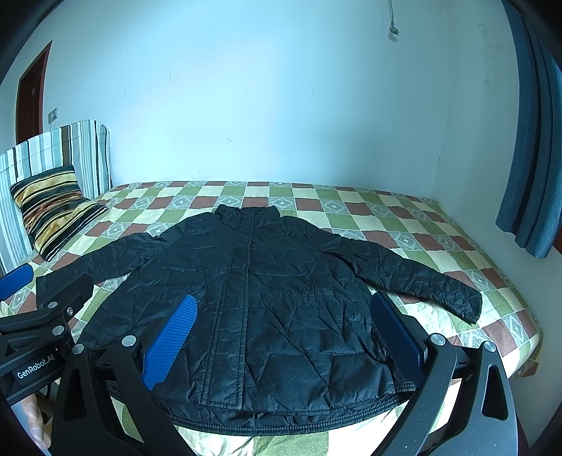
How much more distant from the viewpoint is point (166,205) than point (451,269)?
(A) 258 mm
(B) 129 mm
A
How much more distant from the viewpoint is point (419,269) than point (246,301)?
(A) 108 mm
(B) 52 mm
A
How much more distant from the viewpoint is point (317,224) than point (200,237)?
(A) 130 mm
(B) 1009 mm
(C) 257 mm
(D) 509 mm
A
